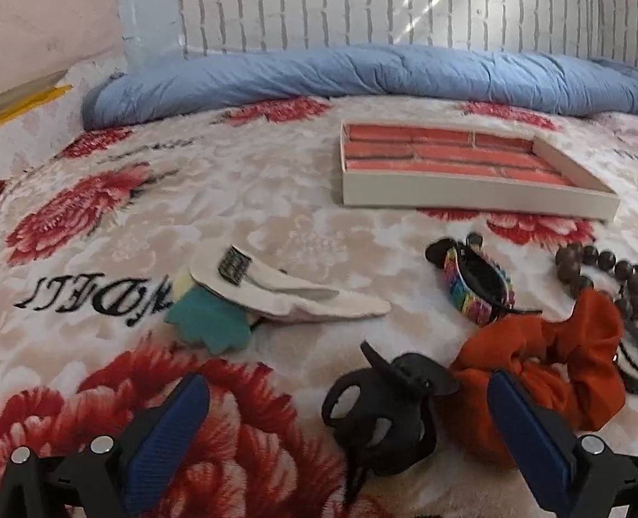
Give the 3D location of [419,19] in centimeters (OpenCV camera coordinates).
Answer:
(36.9, -94.7, 104.1)

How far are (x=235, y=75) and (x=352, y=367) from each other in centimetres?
90.8

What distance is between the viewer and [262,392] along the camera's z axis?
0.155 meters

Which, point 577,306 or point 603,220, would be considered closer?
point 577,306

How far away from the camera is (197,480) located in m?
0.112

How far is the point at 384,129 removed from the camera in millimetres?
489

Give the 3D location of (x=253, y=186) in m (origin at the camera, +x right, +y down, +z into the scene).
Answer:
(-0.074, -0.081, 0.369)

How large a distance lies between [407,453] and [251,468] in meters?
0.065

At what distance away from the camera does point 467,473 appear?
0.113 meters

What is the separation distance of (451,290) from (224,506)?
0.606 ft

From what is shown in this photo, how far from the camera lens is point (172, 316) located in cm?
17.3

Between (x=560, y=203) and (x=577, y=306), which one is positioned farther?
(x=560, y=203)

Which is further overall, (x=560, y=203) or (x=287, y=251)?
(x=560, y=203)

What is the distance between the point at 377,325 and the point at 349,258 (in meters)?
0.071

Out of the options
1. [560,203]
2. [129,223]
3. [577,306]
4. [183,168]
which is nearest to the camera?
[577,306]

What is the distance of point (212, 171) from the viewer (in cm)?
42.9

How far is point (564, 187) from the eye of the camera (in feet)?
0.926

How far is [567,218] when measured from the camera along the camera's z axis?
296 millimetres

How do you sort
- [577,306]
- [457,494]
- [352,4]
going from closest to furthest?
[457,494], [577,306], [352,4]

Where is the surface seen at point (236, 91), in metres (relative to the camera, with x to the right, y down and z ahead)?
(-0.232, -0.461, 0.834)

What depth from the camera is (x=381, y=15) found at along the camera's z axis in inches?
41.14

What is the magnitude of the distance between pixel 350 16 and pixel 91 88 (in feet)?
3.212

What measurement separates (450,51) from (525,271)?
0.980 metres
